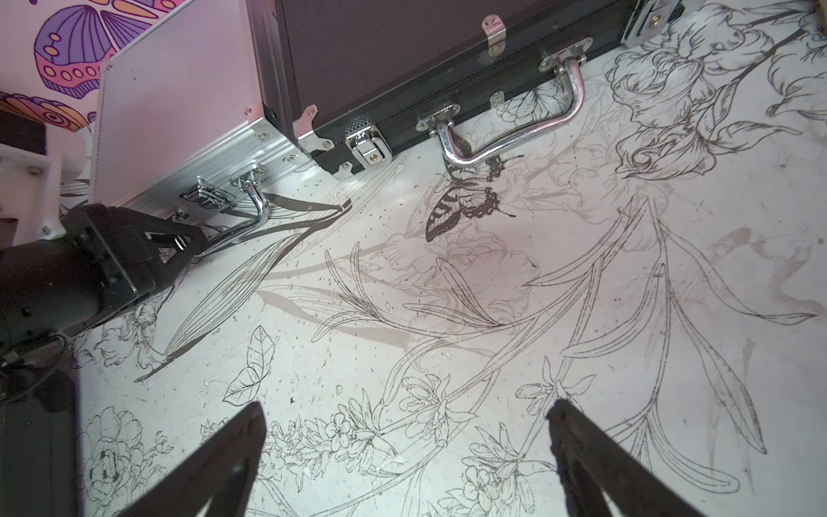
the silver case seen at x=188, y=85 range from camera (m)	0.28
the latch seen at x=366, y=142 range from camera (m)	0.22
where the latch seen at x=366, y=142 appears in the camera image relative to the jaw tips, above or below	above
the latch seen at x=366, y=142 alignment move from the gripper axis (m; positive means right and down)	(-0.03, -0.06)
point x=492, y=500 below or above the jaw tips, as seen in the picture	below
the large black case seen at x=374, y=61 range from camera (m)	0.21
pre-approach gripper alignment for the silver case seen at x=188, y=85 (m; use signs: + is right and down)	(-0.21, -0.10)
